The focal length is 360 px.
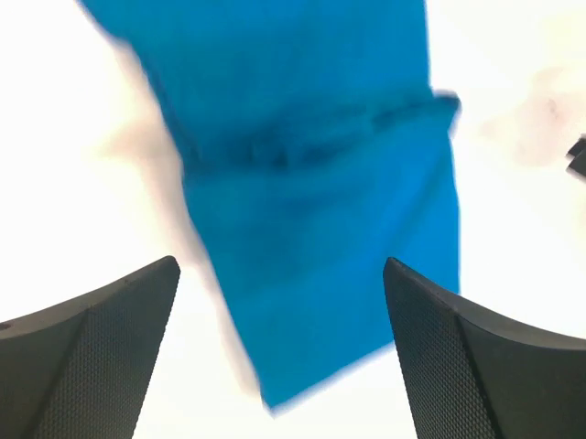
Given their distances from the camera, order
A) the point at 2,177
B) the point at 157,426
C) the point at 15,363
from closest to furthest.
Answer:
the point at 15,363 → the point at 2,177 → the point at 157,426

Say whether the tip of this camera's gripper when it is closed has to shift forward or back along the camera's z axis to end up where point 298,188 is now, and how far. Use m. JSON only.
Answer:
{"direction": "forward", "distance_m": 0.099}

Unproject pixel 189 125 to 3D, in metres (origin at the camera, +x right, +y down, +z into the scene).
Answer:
(-0.064, -0.059, 0.219)

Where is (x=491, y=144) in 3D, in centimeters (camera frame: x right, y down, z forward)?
(19.5, -7.8, 35.2)

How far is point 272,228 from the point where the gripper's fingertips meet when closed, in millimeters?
101

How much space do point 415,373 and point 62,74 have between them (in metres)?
0.23

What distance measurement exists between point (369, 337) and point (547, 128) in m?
0.30

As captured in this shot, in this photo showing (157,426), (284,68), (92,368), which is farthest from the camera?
(157,426)

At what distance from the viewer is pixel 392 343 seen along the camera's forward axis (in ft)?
1.09

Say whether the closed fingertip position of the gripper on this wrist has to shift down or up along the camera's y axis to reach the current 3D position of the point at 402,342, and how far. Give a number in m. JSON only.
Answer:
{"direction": "down", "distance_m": 0.024}

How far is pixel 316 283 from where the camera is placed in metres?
0.28

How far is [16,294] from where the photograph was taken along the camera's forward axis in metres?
0.21

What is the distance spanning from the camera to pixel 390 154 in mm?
272

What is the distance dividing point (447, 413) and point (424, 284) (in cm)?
3.7

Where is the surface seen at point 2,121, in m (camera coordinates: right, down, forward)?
(-0.155, -0.054, 0.190)

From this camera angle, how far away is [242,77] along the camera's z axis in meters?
0.23

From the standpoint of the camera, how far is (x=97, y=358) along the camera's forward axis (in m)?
0.09

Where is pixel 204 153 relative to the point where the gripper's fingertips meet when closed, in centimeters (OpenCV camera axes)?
(-5.0, -6.1, 7.7)

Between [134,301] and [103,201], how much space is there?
134mm

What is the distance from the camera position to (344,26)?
0.833 feet

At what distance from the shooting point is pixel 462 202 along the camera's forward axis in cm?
35.1

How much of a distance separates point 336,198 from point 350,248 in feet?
0.14

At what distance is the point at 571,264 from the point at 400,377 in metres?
0.29

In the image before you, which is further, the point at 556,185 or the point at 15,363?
the point at 556,185

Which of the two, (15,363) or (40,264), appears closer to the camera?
(15,363)

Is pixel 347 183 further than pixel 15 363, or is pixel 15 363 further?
pixel 347 183

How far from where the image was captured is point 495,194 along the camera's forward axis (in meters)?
0.37
